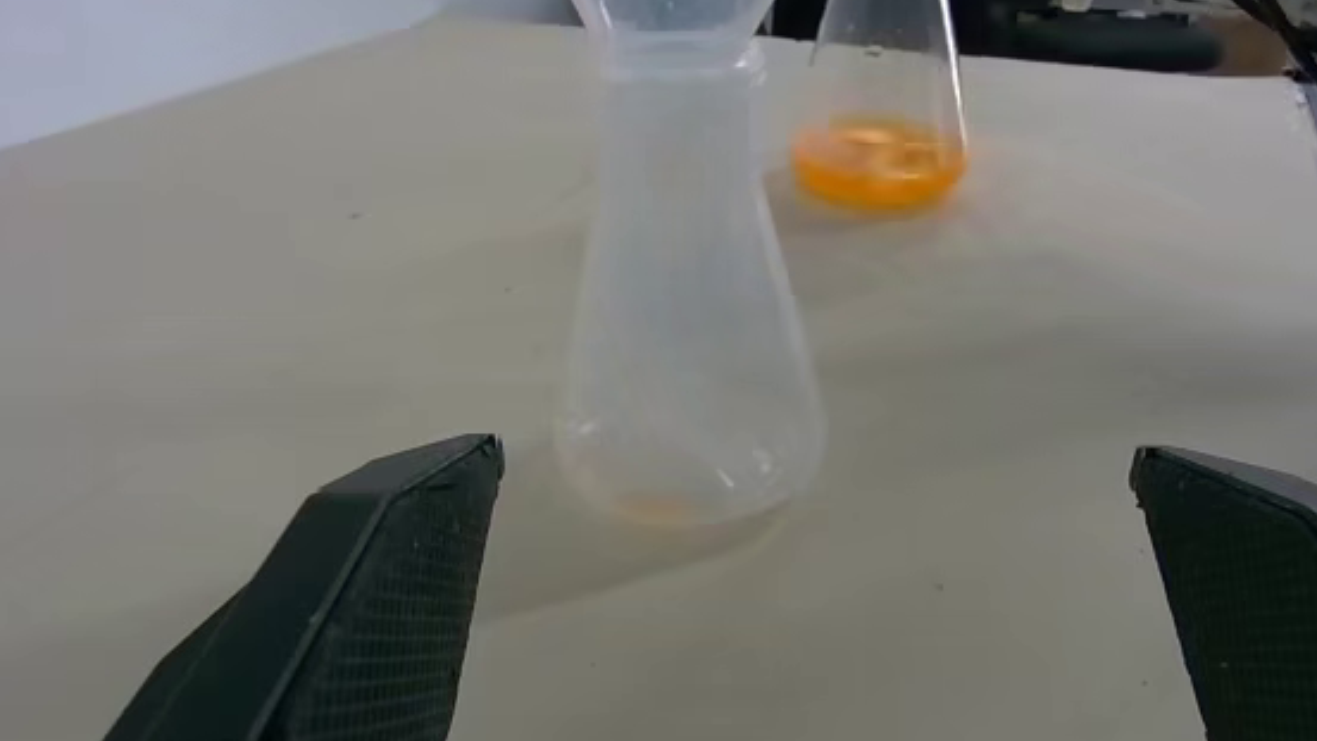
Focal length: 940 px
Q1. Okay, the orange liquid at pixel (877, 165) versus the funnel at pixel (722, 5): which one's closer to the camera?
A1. The closer one is the funnel.

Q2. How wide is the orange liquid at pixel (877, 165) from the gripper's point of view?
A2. About 1.7 inches.

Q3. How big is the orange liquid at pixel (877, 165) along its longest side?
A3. Roughly 3.4 inches at its longest.

